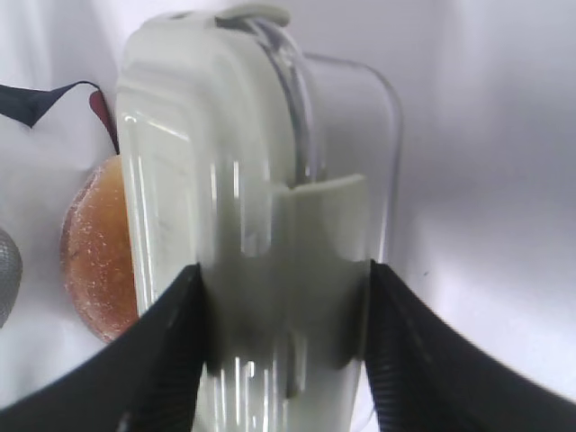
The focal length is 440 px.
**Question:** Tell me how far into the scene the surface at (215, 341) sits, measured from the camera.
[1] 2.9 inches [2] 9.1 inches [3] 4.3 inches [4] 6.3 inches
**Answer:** 3

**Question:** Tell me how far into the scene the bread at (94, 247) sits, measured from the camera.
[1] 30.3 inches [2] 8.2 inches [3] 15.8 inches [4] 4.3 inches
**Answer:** 2

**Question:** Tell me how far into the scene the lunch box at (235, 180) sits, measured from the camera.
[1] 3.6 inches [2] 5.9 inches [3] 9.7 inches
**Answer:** 1

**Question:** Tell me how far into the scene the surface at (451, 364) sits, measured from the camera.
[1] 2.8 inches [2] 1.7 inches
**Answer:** 1

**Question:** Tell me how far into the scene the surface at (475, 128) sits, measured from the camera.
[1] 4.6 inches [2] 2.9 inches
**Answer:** 1

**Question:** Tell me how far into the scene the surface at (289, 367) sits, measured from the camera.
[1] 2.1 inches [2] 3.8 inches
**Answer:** 2

